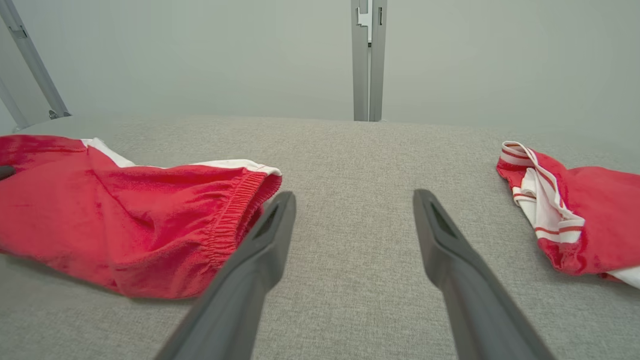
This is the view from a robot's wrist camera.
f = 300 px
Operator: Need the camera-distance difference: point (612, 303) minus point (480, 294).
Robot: about 124 mm
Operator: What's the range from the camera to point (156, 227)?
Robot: about 227 mm
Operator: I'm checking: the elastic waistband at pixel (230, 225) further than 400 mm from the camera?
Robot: no
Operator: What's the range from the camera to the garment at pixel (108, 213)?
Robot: about 250 mm
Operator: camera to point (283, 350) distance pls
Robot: about 192 mm
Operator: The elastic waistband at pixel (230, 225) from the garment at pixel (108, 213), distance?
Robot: about 118 mm
